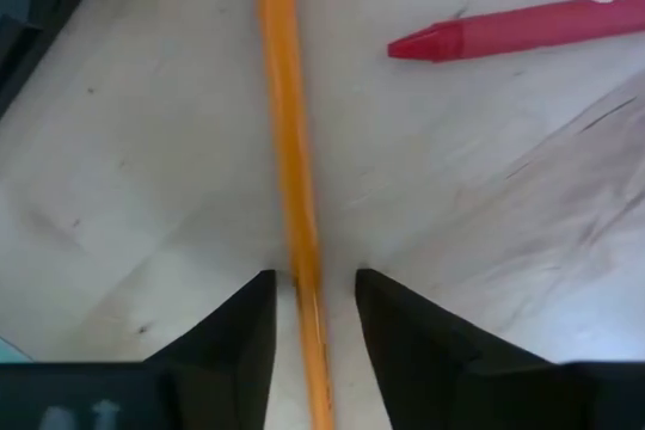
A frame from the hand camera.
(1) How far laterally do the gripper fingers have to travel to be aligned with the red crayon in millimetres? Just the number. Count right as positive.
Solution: 42
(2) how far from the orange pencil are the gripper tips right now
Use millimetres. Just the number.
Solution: 28
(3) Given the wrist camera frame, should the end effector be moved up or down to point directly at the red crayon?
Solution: up
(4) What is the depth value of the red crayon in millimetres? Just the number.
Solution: 72
